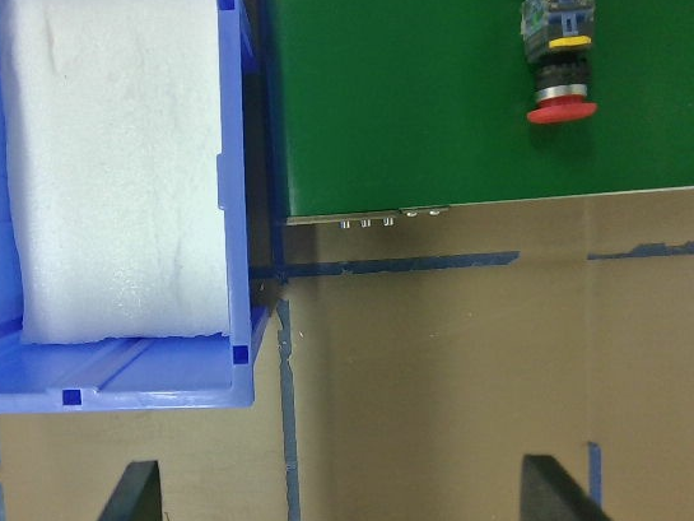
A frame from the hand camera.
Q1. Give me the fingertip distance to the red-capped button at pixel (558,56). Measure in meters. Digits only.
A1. 0.306

